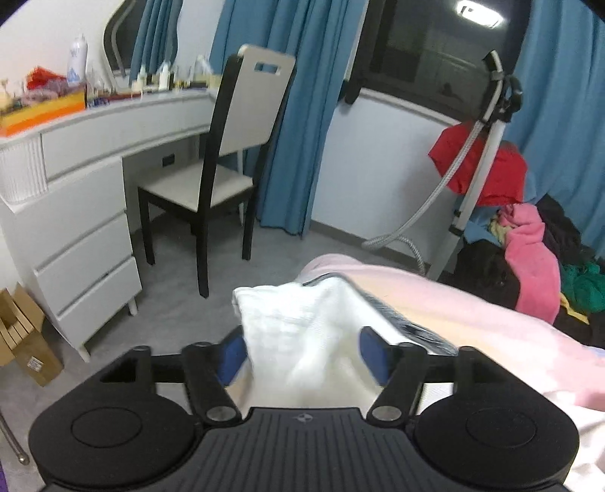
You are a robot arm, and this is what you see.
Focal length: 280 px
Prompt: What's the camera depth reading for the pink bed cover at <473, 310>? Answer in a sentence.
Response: Measured from the camera, the pink bed cover at <473, 310> is 0.34 m away.

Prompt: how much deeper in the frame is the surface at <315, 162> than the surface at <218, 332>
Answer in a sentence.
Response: The extra depth of the surface at <315, 162> over the surface at <218, 332> is 0.43 m.

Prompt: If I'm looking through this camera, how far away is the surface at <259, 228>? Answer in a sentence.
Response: Seen from the camera, the surface at <259, 228> lies at a depth of 1.72 m.

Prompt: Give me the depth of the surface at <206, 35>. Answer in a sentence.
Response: From the lens, the surface at <206, 35> is about 1.27 m away.

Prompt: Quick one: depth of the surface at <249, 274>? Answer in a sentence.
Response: The surface at <249, 274> has a depth from the camera of 1.39 m.

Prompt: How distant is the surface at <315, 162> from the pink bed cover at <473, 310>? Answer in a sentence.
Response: The pink bed cover at <473, 310> and the surface at <315, 162> sit about 1.36 m from each other.

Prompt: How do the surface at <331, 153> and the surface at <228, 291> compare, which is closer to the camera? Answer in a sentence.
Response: Between the surface at <331, 153> and the surface at <228, 291>, the one that comes first in depth is the surface at <228, 291>.

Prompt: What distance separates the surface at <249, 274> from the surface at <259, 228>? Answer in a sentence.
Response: The 3D distance between the surface at <249, 274> and the surface at <259, 228> comes to 0.43 m.

